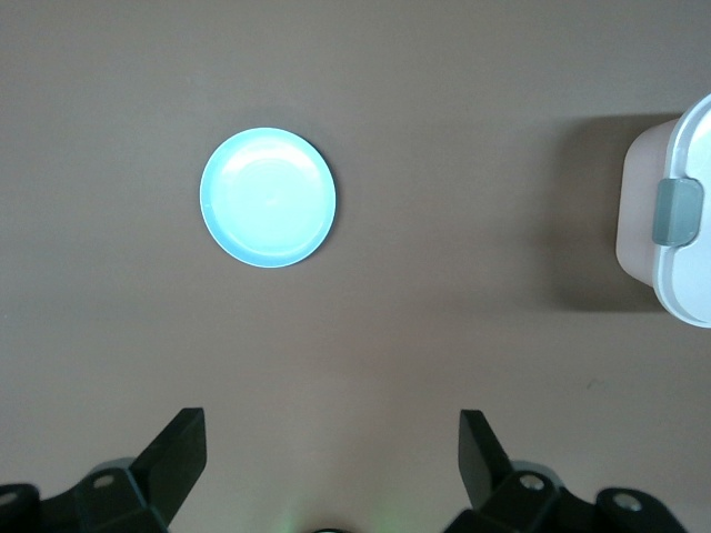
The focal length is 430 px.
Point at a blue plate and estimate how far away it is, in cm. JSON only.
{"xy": [268, 191], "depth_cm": 58.7}
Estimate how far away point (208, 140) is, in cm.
58.2
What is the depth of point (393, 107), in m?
0.558
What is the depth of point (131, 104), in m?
0.579
